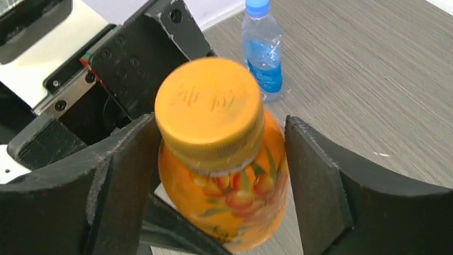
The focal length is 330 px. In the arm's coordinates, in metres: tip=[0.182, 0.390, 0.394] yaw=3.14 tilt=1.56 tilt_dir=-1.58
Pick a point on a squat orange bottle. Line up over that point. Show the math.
Squat orange bottle: pixel (222, 158)
Spot straight below the gripper: (219, 124)
Offset right in the image: about 0.006 m
Offset up in the image: about -0.030 m
Image right, in the arm's axes = (cos(yaw), sin(yaw)) = (cos(3.14), sin(3.14)) = (-1.000, 0.002)
Image up, in the arm's axes = (-sin(yaw), cos(yaw)) = (-0.002, -1.000)
Move = offset right * image right + offset up * image up = 0.006 * (-1.000, 0.002) + (-0.030) * (-0.002, -1.000) = (-0.006, 0.030) m
New position = tip + move = (0.182, 0.390) + (-0.006, 0.030) = (0.176, 0.420) m
Length of the move = sqrt((-0.006)^2 + 0.030^2) = 0.031 m
Lined up to begin with (within 0.02 m)? 0.031 >= 0.02, so no
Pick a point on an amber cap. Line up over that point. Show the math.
Amber cap: pixel (210, 110)
Spot straight below the gripper: (219, 124)
Offset right in the image: about 0.004 m
Offset up in the image: about -0.019 m, ignoring height (the point only appears above the landing spot because of the viewpoint)
Image right, in the arm's axes = (cos(yaw), sin(yaw)) = (cos(3.14), sin(3.14)) = (-1.000, 0.002)
Image up, in the arm's axes = (-sin(yaw), cos(yaw)) = (-0.002, -1.000)
Move = offset right * image right + offset up * image up = 0.004 * (-1.000, 0.002) + (-0.019) * (-0.002, -1.000) = (-0.004, 0.019) m
New position = tip + move = (0.182, 0.390) + (-0.004, 0.019) = (0.178, 0.409) m
Length of the move = sqrt((-0.004)^2 + 0.019^2) = 0.019 m
Lined up to begin with (within 0.02 m)? 0.019 < 0.02, so yes
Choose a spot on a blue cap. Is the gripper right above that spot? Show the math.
Blue cap: pixel (258, 2)
Spot straight below the gripper: (219, 124)
Offset right in the image: about 0.023 m
Offset up in the image: about 0.277 m
Image right, in the arm's axes = (cos(yaw), sin(yaw)) = (cos(3.14), sin(3.14)) = (-1.000, 0.002)
Image up, in the arm's axes = (-sin(yaw), cos(yaw)) = (-0.002, -1.000)
Move = offset right * image right + offset up * image up = 0.023 * (-1.000, 0.002) + 0.277 * (-0.002, -1.000) = (-0.024, -0.277) m
New position = tip + move = (0.182, 0.390) + (-0.024, -0.277) = (0.158, 0.113) m
Length of the move = sqrt((-0.024)^2 + (-0.277)^2) = 0.278 m
Lined up (within 0.02 m)? 0.278 >= 0.02, so no
